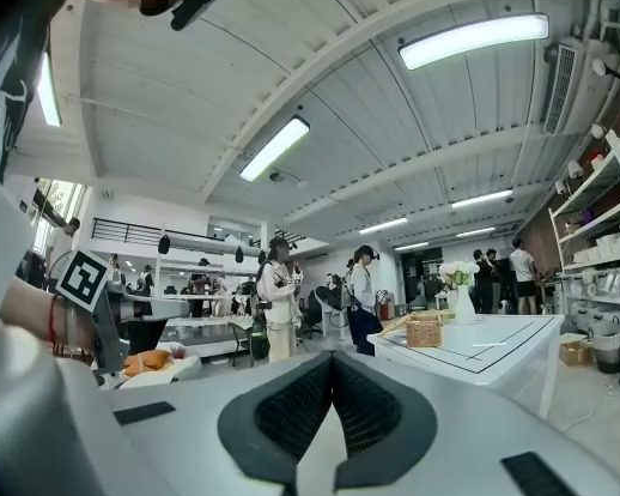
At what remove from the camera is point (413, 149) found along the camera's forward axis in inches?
87.63

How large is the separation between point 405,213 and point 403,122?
9.572 ft

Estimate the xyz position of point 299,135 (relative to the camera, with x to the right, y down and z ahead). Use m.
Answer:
(-0.125, -1.157, 1.737)

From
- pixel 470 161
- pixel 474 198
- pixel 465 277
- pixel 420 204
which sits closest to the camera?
pixel 465 277

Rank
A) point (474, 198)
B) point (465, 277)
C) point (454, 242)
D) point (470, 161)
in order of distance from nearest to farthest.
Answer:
point (465, 277)
point (470, 161)
point (474, 198)
point (454, 242)

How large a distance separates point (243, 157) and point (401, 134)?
2227mm

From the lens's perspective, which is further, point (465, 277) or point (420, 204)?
point (420, 204)

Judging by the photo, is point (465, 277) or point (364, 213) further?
point (364, 213)

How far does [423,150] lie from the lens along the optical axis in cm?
220.4

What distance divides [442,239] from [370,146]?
403.9 cm

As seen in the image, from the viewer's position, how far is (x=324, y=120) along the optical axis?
1938 millimetres

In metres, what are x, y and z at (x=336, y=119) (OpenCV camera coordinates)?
(0.283, -1.535, 1.907)

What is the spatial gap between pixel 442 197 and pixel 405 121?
2402mm

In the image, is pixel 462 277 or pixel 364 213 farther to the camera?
pixel 364 213

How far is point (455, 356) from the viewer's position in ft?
1.256

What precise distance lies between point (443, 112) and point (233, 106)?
2.385 m

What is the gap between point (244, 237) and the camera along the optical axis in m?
8.984

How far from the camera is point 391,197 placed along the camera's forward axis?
355.9 cm

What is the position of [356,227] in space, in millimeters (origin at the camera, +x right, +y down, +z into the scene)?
(1367, -639, 5274)

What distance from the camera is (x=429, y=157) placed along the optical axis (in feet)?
7.255

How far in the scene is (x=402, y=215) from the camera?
4.415 meters

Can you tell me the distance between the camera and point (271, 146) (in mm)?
1884

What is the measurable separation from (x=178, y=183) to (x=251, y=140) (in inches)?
70.96
